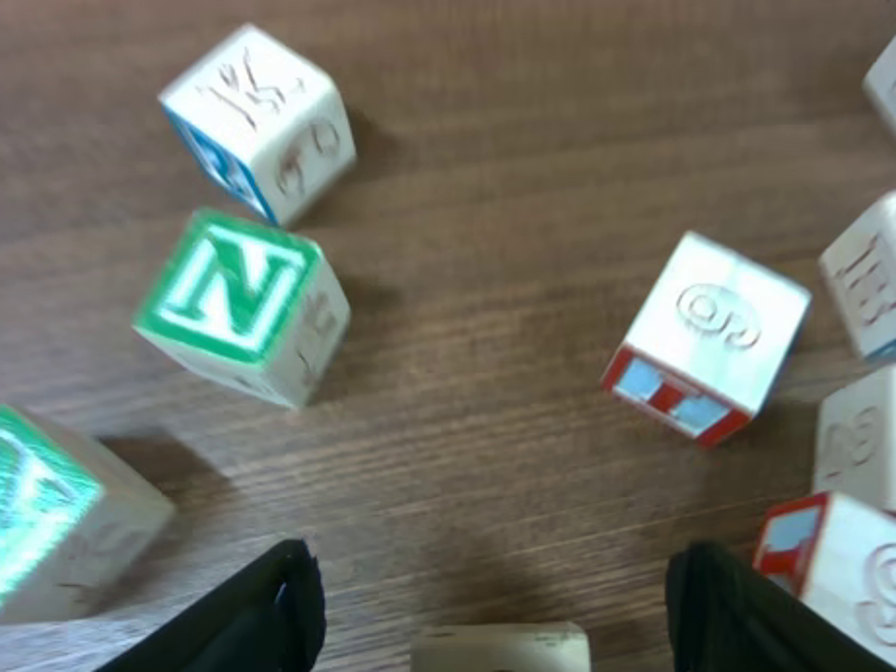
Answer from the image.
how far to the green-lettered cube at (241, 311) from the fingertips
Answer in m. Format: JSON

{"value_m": 0.073}

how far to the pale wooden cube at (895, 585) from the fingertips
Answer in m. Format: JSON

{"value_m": 0.072}

